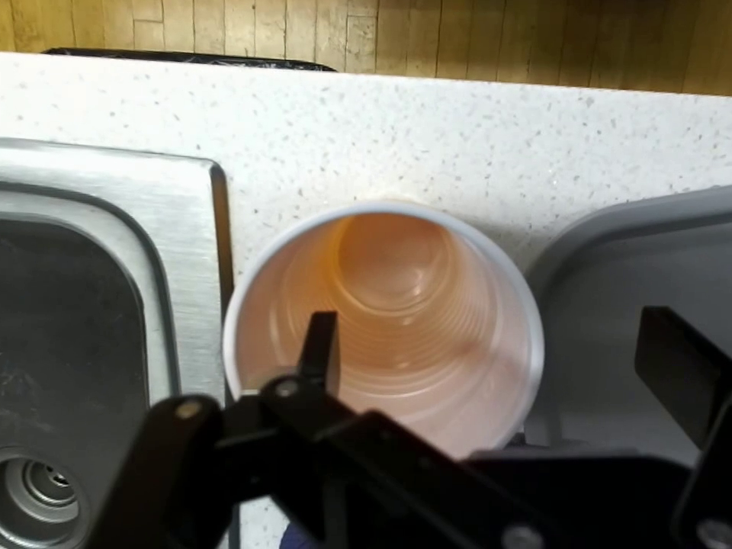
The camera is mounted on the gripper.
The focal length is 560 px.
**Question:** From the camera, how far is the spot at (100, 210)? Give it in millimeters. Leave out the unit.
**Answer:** 281

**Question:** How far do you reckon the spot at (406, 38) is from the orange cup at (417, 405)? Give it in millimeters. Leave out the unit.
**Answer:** 972

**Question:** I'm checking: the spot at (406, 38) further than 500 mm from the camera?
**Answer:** Yes.

